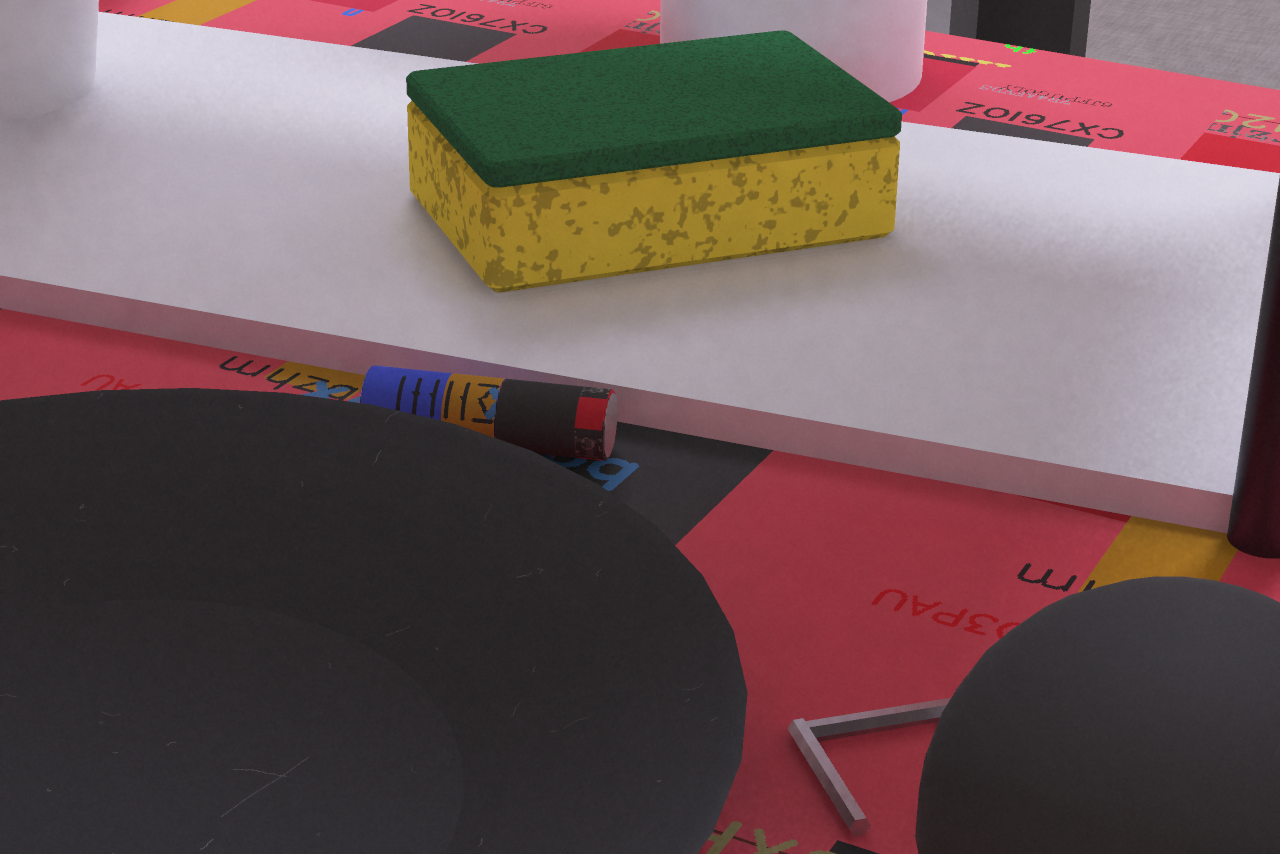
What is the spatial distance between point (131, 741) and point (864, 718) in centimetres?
11.8

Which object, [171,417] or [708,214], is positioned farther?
[708,214]

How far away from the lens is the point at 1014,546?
44.6 cm

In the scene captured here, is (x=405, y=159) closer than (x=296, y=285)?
No

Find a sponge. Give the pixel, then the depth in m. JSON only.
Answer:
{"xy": [650, 157], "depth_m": 0.522}

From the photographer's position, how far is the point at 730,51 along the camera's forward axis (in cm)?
57.8

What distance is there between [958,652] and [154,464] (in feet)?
0.491

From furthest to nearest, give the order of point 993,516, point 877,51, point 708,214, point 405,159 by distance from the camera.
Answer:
point 877,51 > point 405,159 > point 708,214 > point 993,516

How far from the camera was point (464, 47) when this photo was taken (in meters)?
0.702

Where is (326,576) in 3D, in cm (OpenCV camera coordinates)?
(-5.5, 2.6, 41.8)

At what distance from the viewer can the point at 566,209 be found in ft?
1.707

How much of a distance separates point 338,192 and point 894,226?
135mm

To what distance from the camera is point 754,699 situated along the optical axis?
399mm

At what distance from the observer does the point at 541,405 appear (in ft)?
1.534

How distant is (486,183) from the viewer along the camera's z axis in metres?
0.513

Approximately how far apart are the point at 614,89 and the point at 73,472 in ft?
0.581

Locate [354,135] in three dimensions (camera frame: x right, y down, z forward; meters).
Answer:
(-0.074, -0.075, 0.612)

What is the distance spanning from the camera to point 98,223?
21.96 inches
